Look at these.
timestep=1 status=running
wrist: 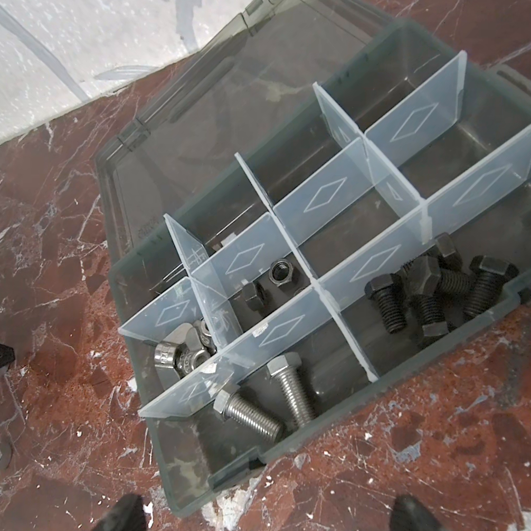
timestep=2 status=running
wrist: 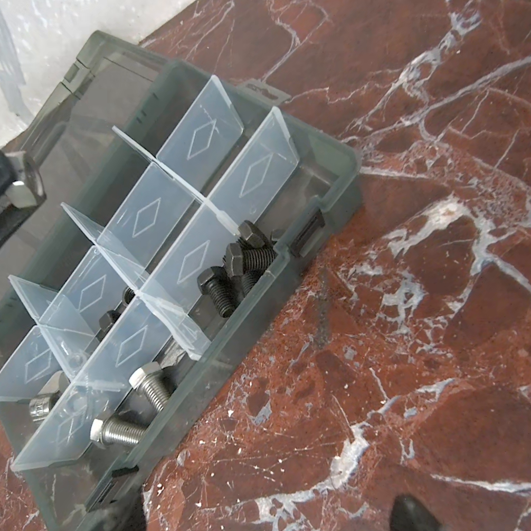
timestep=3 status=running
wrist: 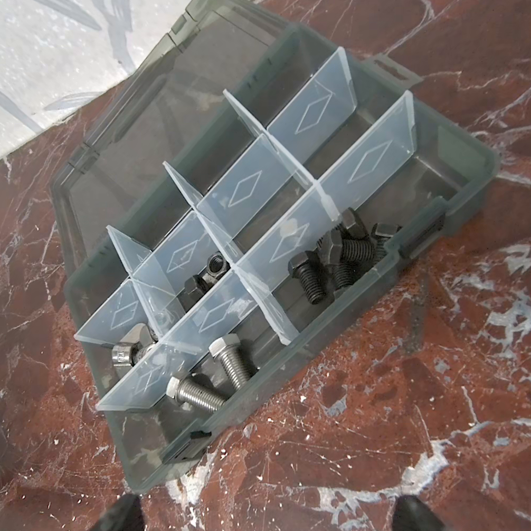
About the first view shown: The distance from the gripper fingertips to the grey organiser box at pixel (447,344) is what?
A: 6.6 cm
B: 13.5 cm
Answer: B: 13.5 cm
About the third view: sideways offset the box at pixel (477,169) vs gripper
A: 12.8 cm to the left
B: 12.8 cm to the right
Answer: B: 12.8 cm to the right
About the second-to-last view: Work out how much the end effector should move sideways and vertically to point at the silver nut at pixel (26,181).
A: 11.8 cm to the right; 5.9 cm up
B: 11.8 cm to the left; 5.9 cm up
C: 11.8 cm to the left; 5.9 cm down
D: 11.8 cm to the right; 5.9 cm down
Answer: B: 11.8 cm to the left; 5.9 cm up
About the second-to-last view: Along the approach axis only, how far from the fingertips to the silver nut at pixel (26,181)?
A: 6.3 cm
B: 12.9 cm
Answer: B: 12.9 cm
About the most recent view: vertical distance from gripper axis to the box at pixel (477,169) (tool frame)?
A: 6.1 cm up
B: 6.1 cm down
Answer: A: 6.1 cm up
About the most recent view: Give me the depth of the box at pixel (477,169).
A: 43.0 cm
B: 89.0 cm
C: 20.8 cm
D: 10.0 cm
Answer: C: 20.8 cm
